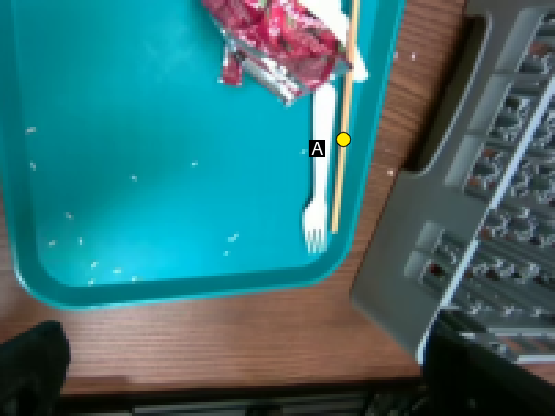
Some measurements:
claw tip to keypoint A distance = 11 inches.
